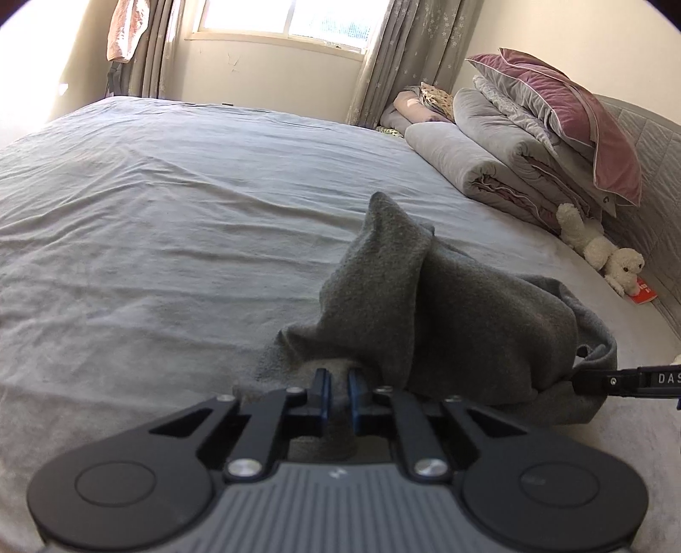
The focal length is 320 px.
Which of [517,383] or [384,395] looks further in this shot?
[517,383]

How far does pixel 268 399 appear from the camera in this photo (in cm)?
9.4

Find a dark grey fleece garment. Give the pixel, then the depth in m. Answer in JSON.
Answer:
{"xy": [447, 314], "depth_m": 0.164}

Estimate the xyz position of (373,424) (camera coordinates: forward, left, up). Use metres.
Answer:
(0.094, -0.011, -0.039)

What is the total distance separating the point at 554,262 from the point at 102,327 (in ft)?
2.443

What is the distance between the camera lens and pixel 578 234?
0.668m

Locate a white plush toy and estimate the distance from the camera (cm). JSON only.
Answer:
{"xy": [603, 251], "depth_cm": 61.2}

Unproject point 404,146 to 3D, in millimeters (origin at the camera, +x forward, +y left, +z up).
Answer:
(1157, -264, 619)

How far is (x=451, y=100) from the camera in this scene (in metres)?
1.724

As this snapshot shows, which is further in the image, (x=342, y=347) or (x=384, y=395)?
(x=342, y=347)

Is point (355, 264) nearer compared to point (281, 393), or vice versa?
point (281, 393)

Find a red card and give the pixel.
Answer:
(642, 293)

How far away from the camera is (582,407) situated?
165mm

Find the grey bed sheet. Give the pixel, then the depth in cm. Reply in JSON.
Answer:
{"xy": [170, 221], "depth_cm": 31.9}

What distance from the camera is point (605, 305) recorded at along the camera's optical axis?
0.488m

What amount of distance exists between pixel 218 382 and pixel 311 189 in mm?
386

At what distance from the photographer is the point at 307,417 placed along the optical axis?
0.303ft

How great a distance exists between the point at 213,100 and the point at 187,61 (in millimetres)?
407

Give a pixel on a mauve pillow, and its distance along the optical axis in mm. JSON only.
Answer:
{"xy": [573, 111], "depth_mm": 497}

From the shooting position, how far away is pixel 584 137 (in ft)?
1.659

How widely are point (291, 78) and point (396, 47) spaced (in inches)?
31.25

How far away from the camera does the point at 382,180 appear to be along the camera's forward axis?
2.111 feet
